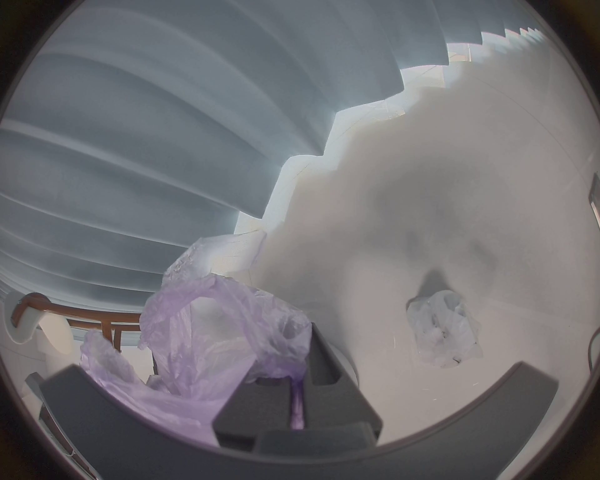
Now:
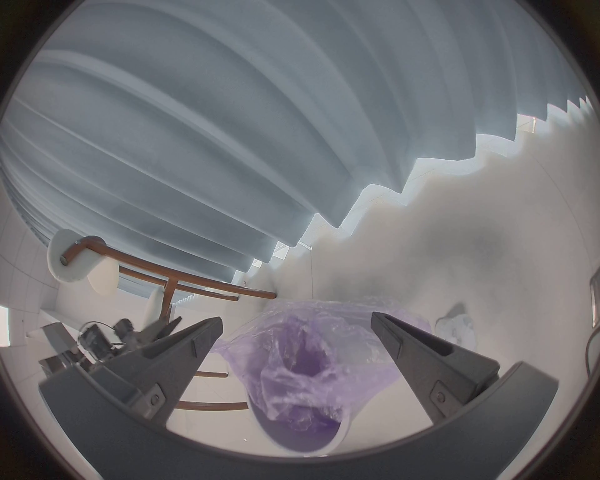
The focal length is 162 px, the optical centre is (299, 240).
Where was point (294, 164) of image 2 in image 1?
[177, 155]
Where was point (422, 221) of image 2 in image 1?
[358, 180]
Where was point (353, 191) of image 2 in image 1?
[270, 170]
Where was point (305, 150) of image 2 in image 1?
[188, 135]
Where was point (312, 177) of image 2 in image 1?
[207, 164]
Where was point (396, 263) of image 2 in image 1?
[337, 242]
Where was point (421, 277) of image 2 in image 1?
[374, 251]
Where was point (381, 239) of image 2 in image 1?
[314, 217]
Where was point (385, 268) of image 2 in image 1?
[326, 252]
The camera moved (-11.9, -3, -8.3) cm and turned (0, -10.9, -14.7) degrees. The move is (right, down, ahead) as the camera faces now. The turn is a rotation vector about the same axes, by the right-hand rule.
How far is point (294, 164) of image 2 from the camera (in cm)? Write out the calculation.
In image 1: (177, 155)
Lens distortion: too large to triangulate
Estimated depth ≈ 35.0 cm
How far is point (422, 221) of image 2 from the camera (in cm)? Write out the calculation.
In image 1: (358, 180)
Lens distortion: too large to triangulate
Estimated depth ≈ 35.7 cm
